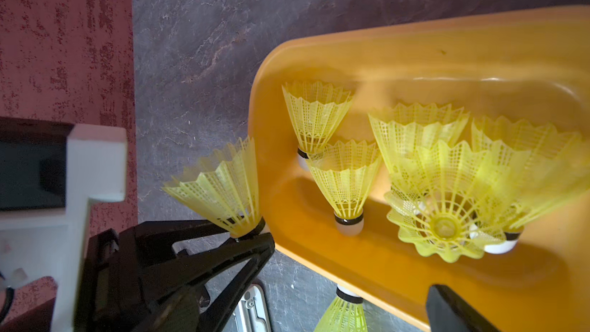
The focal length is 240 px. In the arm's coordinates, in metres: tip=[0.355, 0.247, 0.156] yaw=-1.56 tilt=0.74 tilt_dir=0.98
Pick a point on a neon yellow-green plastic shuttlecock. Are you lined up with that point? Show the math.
Neon yellow-green plastic shuttlecock: pixel (221, 192)
Spot straight below the gripper: (412, 218)
Gap right in the image ~ -0.089 m
Gap up in the image ~ 0.028 m
Image right, in the arm's axes = (cos(yaw), sin(yaw)) = (cos(-1.56), sin(-1.56)) = (0.011, -1.000)
Image up, in the arm's axes = (-sin(yaw), cos(yaw)) = (1.000, 0.011)
Move = gap right * image right + gap up * image up = -0.089 * (0.011, -1.000) + 0.028 * (1.000, 0.011) = (0.027, 0.089) m
Target = tip + move = (0.355, 0.247) + (0.027, 0.089) = (0.382, 0.336) m
Distance to move = sqrt(0.027**2 + 0.089**2) = 0.093 m
Lined up (within 0.02 m)? 0.093 >= 0.02, so no
